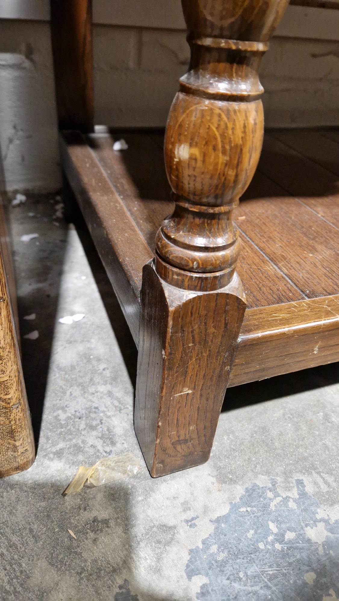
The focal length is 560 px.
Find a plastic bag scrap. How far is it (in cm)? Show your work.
Pixel: (104, 471)
Edge pixels: (62, 492), (137, 459)
Span in pixels = √((137 - 62)² + (492 - 459)²) = 82 px
True span ≈ 7.0 cm
Distance = focal length · true span / span in pixels = 560 · 7.0 / 82 = 47.8 cm
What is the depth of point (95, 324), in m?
0.632
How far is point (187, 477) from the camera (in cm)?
48.4
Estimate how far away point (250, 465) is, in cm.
49.9
